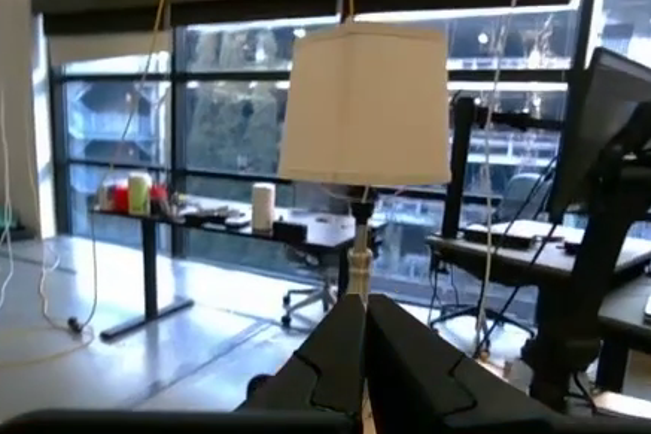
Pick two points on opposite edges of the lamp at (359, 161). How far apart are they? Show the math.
True size ≈ 23.6 cm
Opposite edges: (279, 161), (447, 161)
Size in the image = 447 - 279 = 168 px
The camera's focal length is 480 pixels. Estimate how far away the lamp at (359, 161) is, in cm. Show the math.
Depth = focal length * true size / size in the image = 480 * 23.6 / 168 = 67.4 cm
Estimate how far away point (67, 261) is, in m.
4.32
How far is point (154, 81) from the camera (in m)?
4.42
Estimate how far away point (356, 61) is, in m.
0.61
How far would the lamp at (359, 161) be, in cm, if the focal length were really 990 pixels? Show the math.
Depth = focal length * true size / size in the image = 990 * 23.6 / 168 = 139.1 cm
